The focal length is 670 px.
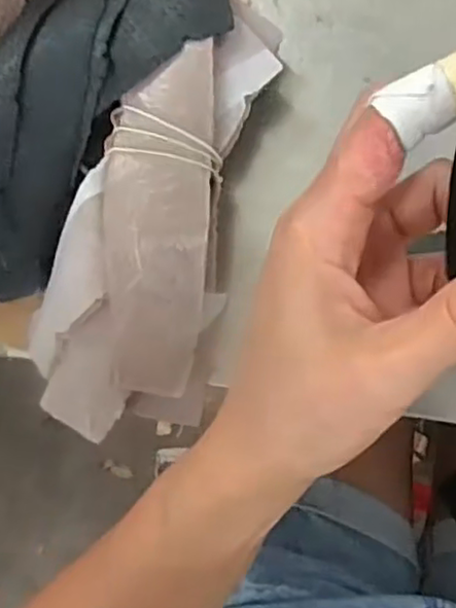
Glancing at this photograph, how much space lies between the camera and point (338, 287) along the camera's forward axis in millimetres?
190

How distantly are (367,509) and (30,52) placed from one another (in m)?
0.340

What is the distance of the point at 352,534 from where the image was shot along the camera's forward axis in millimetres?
443

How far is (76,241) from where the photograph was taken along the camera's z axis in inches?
12.37

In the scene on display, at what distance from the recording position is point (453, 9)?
0.328m

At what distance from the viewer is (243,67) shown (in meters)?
0.312

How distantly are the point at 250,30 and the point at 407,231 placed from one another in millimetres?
150

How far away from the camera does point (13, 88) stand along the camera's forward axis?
304mm

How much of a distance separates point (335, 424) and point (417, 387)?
0.025 metres

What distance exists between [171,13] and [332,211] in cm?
17.3

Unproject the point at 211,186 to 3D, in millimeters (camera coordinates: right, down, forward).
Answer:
(-7, -53, 308)

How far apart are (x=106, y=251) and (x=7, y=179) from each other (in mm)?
58

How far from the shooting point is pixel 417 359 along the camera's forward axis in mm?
174

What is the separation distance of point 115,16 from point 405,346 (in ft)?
0.718

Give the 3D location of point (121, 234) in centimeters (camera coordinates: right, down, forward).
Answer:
(-4.6, -3.1, 30.0)

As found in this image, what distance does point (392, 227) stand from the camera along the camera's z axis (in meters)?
0.218

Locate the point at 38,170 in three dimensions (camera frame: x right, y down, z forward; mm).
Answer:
(-86, -61, 317)

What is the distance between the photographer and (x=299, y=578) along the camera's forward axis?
41.6cm
